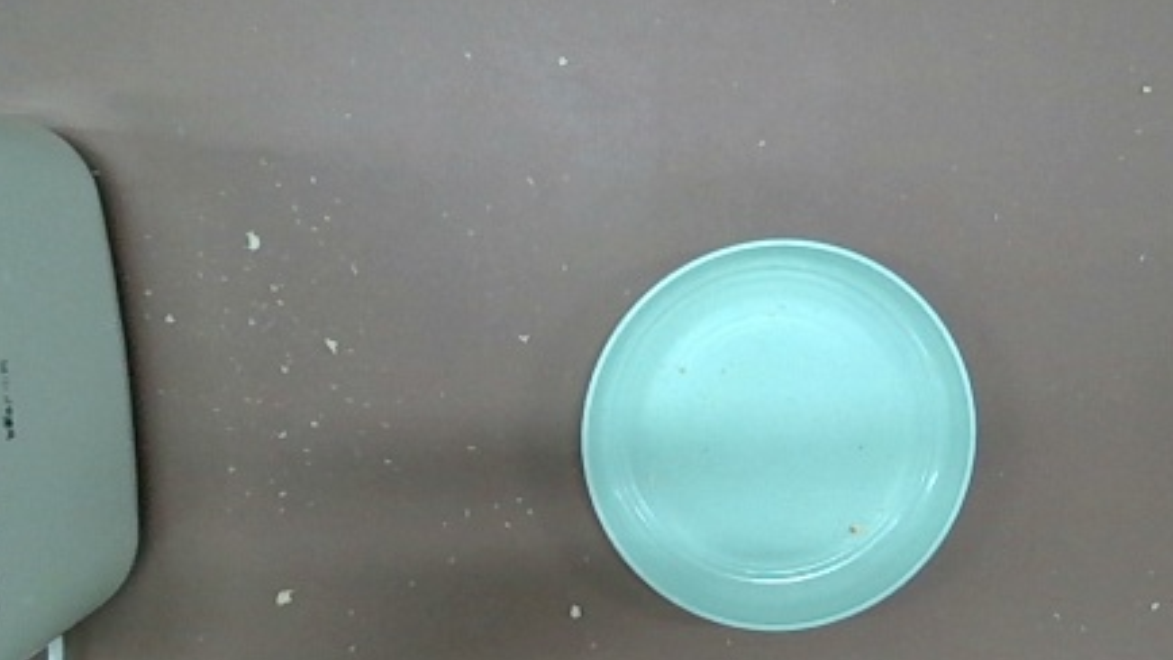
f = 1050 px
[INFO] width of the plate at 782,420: 20.0 centimeters
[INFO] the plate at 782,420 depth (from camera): 54.2 centimeters
